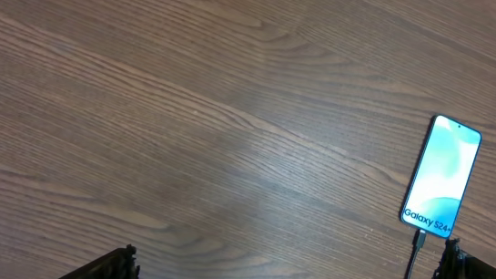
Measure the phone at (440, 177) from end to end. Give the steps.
Physical size ~ 15.5 cm
Opposite edges: (423, 229), (460, 123)
Apparent size = sqrt((460 - 423)**2 + (229 - 123)**2) = 112 px
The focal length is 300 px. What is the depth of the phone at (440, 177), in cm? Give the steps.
Distance = focal length * physical size / apparent size = 300 * 15.5 / 112 = 41.5 cm
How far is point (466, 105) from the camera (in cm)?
42.2
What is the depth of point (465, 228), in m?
0.407
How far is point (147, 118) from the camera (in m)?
0.360
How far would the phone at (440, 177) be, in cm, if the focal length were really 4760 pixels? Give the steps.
Distance = focal length * physical size / apparent size = 4760 * 15.5 / 112 = 658.8 cm
